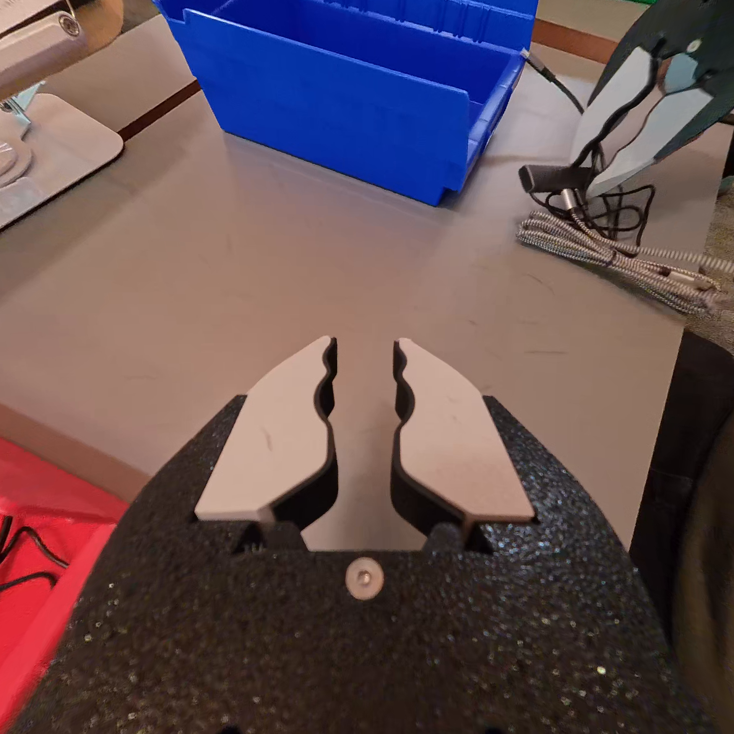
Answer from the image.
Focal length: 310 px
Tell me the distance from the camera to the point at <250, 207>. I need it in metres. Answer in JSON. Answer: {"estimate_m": 0.309}
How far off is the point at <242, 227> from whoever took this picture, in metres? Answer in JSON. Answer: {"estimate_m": 0.299}
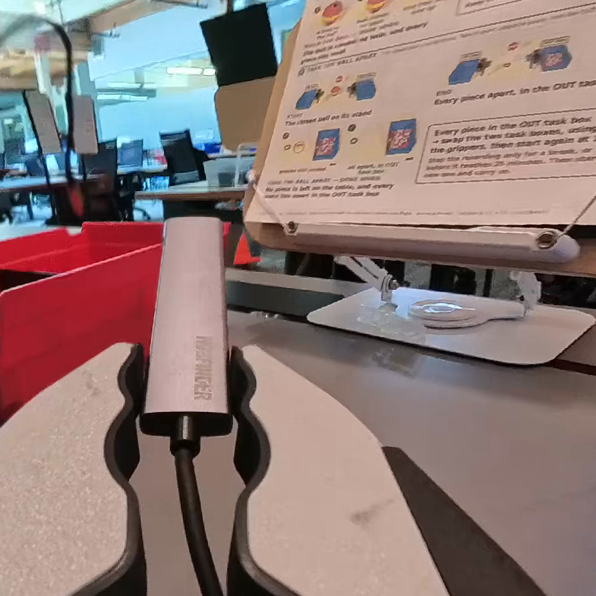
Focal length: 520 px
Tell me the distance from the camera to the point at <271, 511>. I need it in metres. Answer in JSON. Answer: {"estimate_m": 0.077}
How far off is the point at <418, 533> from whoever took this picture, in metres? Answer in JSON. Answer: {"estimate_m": 0.078}
